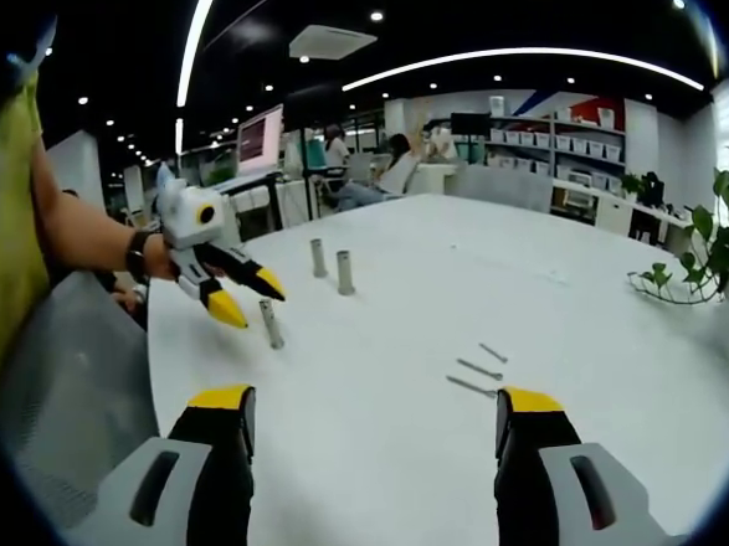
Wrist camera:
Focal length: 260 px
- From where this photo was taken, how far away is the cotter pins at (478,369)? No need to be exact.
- Roughly 24 cm from the viewpoint.
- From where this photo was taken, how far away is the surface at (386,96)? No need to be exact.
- Roughly 512 cm from the viewpoint.
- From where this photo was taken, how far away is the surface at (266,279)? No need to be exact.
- Roughly 30 cm from the viewpoint.
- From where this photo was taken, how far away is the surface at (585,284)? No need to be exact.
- Roughly 35 cm from the viewpoint.
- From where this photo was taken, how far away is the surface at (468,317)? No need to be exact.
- Roughly 32 cm from the viewpoint.
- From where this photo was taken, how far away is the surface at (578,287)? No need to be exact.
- Roughly 35 cm from the viewpoint.
